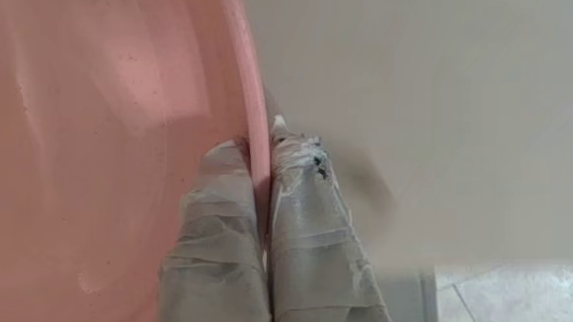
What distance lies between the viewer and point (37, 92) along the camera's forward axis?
17.1cm

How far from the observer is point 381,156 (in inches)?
7.44

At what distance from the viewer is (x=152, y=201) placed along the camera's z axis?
16.4 cm

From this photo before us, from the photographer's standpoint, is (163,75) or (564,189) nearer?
(163,75)

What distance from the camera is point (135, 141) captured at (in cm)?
16.3

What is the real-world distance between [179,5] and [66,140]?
56mm

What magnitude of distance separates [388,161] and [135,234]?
7.5cm

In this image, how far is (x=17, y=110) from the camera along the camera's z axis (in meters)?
0.175

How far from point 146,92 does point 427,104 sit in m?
0.077

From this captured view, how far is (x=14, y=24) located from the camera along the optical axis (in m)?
0.165

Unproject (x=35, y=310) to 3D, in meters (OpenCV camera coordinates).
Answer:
(-0.077, 0.046, 0.185)

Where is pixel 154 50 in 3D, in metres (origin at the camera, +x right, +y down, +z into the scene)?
(-0.032, -0.026, 0.151)

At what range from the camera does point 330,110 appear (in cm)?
18.4

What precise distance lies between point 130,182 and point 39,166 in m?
0.033

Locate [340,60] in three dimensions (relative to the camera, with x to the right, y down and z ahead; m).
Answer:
(0.014, -0.027, 0.177)

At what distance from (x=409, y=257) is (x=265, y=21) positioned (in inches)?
3.37

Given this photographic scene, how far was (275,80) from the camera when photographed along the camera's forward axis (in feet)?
0.596

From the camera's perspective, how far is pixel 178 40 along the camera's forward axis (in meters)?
0.147
